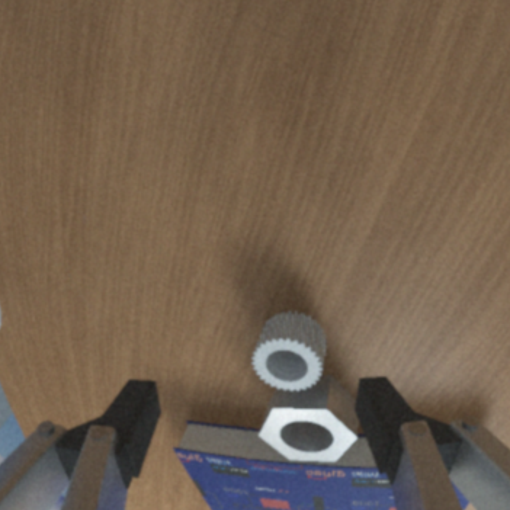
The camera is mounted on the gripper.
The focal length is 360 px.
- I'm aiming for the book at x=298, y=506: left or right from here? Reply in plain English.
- To center on the book at x=298, y=506, the arm must translate right.
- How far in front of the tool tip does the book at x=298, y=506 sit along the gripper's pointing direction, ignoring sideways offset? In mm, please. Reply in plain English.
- The forward distance from the fingertips along the gripper's pointing direction to the book at x=298, y=506 is 49 mm.
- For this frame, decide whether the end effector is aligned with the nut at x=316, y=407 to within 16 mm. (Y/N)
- N
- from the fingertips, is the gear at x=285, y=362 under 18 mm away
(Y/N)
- N
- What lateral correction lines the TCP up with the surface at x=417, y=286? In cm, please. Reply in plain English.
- The sideways correction needed to align the end effector with the surface at x=417, y=286 is 5.8 cm to the right.
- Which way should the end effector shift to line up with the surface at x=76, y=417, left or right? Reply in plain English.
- To grasp the surface at x=76, y=417, the jaws have to slide left.
